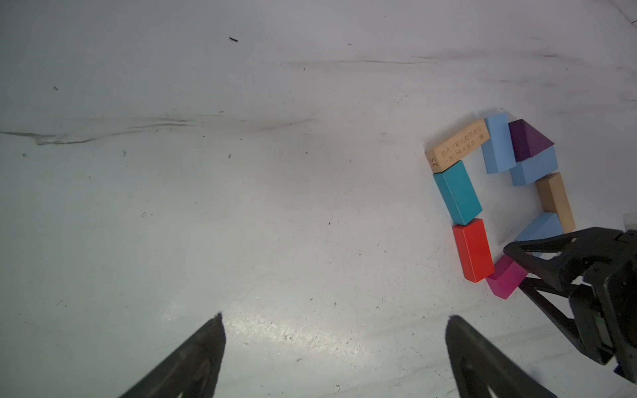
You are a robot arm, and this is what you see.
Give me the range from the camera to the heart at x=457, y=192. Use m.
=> 0.234 m
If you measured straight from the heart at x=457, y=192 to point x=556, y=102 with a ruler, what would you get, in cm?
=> 21.5 cm
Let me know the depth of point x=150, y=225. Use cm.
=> 17.1 cm
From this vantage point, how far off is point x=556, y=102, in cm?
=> 29.6 cm
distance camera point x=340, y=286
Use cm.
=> 21.5 cm
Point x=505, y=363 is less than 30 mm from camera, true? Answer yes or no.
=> No
